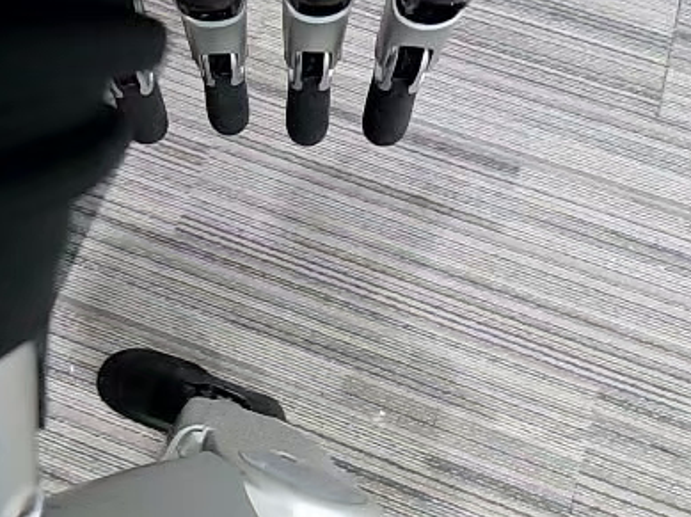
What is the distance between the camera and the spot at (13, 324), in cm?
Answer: Around 6.7 cm.
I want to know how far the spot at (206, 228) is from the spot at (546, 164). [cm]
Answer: Around 37.5 cm.
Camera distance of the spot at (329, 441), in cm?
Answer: Around 56.0 cm.
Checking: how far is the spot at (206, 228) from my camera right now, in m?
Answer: Around 0.583 m.
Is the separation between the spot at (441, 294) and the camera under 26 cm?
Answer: Nope.
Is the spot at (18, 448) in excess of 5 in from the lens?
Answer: Nope.
